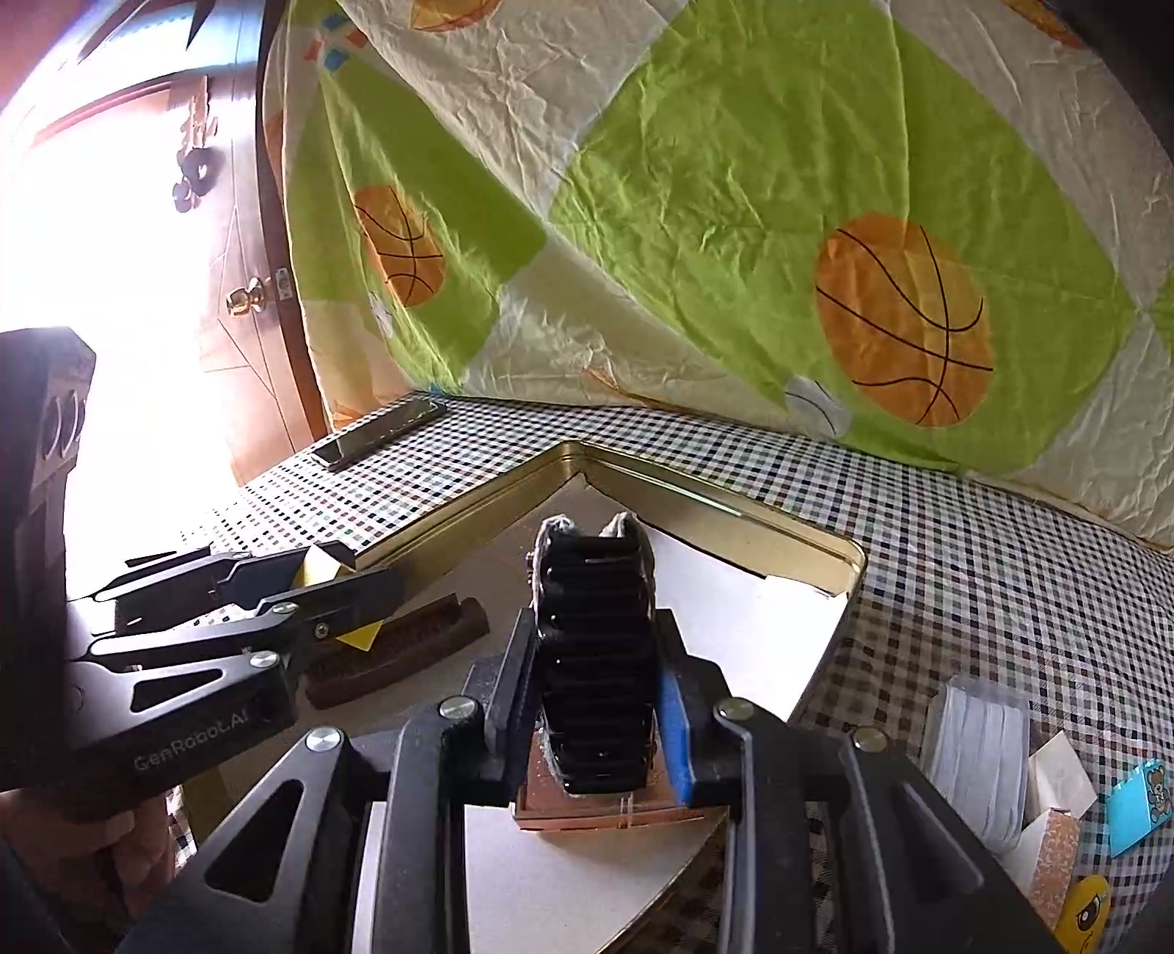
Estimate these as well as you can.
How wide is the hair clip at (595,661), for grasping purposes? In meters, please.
about 0.027m
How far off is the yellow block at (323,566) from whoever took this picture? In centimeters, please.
about 14.0cm
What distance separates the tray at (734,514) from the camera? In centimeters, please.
about 23.5cm
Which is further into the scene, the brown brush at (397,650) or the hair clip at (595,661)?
the brown brush
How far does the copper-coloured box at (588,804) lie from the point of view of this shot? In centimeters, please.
about 12.8cm
